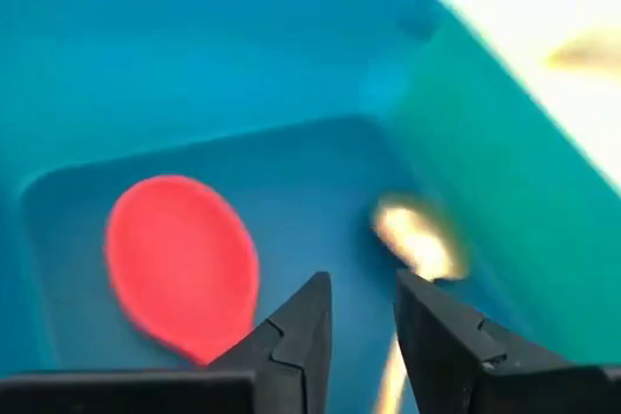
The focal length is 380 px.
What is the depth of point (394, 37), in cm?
18.2
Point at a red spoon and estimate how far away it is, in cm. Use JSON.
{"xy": [182, 278], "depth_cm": 13.5}
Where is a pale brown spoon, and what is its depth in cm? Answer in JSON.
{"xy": [418, 240], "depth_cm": 15.9}
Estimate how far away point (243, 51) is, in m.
0.149
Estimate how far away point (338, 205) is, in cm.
18.1
